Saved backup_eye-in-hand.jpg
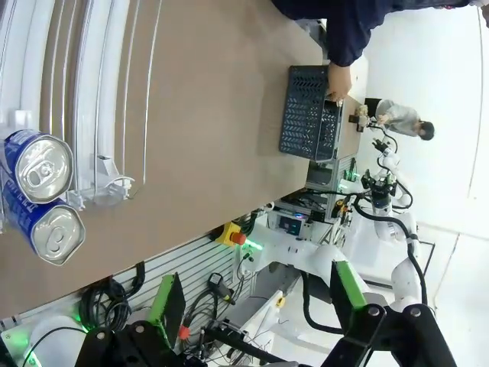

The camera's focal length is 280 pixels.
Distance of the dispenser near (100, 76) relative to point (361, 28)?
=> 58.6 centimetres.
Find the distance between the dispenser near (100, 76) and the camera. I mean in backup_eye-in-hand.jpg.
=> 30.9 centimetres.
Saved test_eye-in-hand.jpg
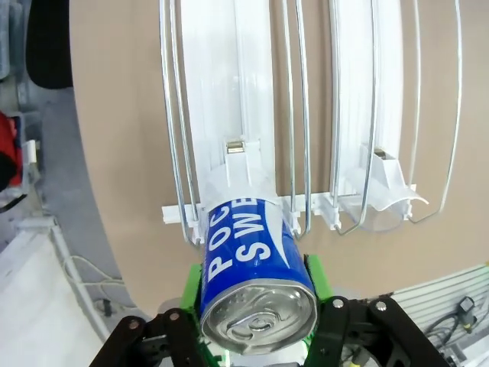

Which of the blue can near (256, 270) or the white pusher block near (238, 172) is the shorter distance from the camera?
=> The blue can.
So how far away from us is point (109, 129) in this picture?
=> 20.7 centimetres.
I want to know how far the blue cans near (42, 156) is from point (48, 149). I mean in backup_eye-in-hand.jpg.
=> 0.8 centimetres.
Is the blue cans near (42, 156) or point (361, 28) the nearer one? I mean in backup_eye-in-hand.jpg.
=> The blue cans near (42, 156).
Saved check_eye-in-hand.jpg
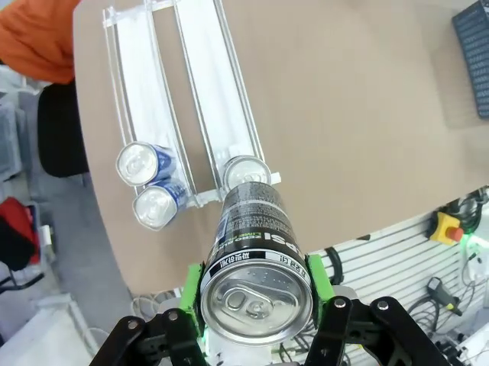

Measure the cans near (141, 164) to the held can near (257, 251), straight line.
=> 22.8 centimetres.
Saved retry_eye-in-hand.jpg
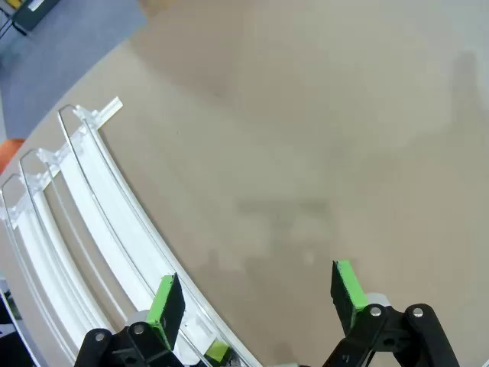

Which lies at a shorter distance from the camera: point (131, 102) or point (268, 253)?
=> Point (268, 253).
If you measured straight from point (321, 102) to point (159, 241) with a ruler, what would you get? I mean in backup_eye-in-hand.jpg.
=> 58.6 centimetres.
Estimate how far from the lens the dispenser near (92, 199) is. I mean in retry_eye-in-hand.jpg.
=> 26.8 centimetres.
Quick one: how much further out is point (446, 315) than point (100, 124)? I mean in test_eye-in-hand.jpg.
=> 40.0 centimetres.
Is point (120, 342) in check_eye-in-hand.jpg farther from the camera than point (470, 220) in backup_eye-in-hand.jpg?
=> No.
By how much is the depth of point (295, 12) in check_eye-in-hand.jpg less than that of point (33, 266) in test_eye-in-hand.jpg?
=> 63.8 centimetres.
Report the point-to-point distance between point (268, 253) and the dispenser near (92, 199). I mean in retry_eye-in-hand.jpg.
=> 19.6 centimetres.
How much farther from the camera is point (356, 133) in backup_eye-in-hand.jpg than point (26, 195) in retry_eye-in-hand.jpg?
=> 286.9 centimetres.
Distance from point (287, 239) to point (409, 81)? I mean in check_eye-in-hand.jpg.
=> 51.9 centimetres.
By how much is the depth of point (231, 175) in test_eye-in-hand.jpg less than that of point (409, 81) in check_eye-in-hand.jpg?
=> 27.9 centimetres.
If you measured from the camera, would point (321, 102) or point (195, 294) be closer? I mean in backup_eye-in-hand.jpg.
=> Point (321, 102).
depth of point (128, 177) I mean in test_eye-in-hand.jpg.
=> 22.6 centimetres.
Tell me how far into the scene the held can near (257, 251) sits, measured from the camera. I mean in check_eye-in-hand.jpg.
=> 12.3 centimetres.
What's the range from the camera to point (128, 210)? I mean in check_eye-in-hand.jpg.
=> 44.2 centimetres.
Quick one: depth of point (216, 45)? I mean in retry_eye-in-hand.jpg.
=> 27.3 centimetres.
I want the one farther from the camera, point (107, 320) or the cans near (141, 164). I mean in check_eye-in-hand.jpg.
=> Point (107, 320).
